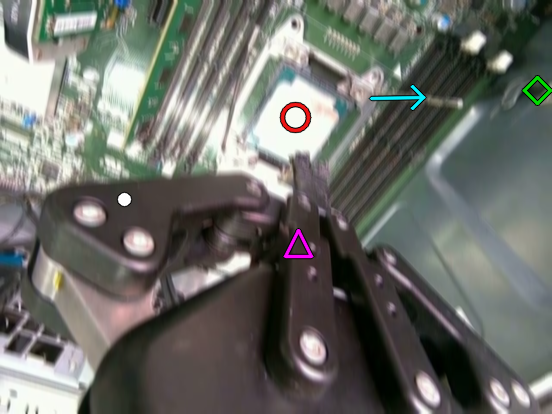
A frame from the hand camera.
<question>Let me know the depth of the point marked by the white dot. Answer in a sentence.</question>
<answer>The point marked by the white dot sits 7.9 centimeters from the camera.</answer>
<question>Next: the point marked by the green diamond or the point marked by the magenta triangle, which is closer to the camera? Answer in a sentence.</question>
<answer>Measured from the camera, the closer of the point marked by the green diamond and the point marked by the magenta triangle is the point marked by the magenta triangle.</answer>
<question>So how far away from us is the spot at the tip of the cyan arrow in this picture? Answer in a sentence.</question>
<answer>In this image, the depth of the spot at the tip of the cyan arrow is roughly 15.9 centimeters.</answer>
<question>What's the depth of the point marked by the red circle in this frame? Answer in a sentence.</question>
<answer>The point marked by the red circle lies at roughly 20.7 centimeters from the camera.</answer>
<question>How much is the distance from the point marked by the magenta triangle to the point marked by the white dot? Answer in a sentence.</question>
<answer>Taking depth into account, the point marked by the magenta triangle and the point marked by the white dot are 4.5 centimeters apart.</answer>
